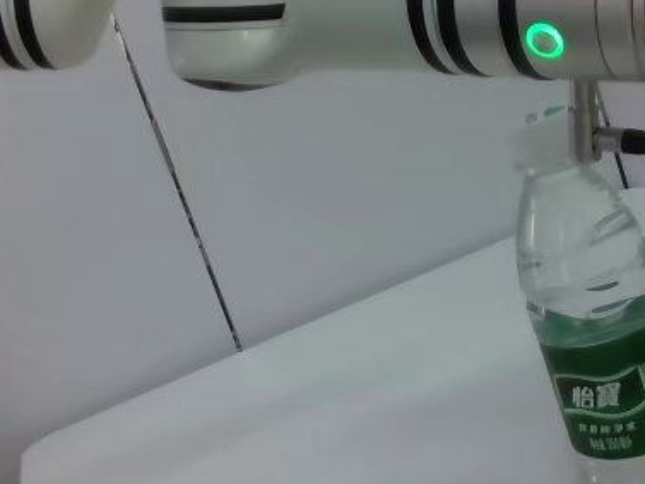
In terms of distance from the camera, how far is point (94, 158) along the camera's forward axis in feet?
2.847

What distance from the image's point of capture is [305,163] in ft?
2.992

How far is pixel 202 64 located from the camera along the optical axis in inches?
16.55

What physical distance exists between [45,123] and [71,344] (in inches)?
7.20

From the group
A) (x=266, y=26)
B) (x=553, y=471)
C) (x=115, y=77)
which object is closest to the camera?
(x=266, y=26)

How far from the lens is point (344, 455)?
62.3 centimetres

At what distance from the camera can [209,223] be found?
0.899 metres

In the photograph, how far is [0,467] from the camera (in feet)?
2.891

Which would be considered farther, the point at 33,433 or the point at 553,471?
the point at 33,433

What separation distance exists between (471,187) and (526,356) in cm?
30.9

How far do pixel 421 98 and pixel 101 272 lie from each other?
31.7 centimetres

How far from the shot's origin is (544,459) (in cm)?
53.0

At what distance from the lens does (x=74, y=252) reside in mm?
874

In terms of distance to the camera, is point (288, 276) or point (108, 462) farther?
point (288, 276)

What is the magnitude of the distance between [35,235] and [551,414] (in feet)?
1.546

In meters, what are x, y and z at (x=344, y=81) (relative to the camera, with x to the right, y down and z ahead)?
(0.019, -0.142, 0.911)

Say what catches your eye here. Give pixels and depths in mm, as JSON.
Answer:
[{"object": "bottle", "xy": [609, 354], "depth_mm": 431}]

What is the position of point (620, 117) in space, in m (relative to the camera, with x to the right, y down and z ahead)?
(0.280, -0.117, 0.955)
